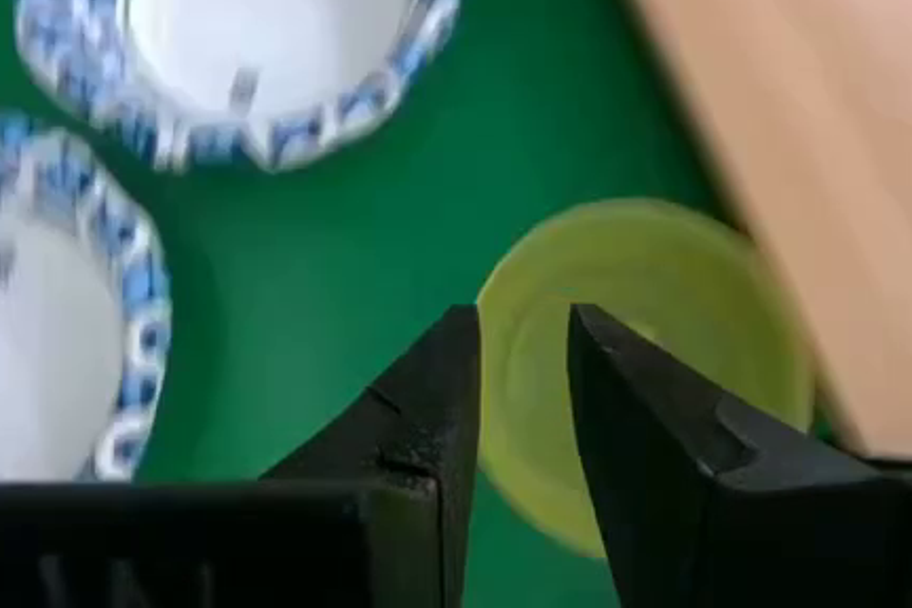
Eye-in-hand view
[request] Determine if the yellow-green bowl near (685, 302) is positioned left of the end effector.
[reply] No.
[request] How far in the gripper's pointing direction does the yellow-green bowl near (685, 302) lie beyond the fingertips? Roughly is fine.
[reply] 15cm.
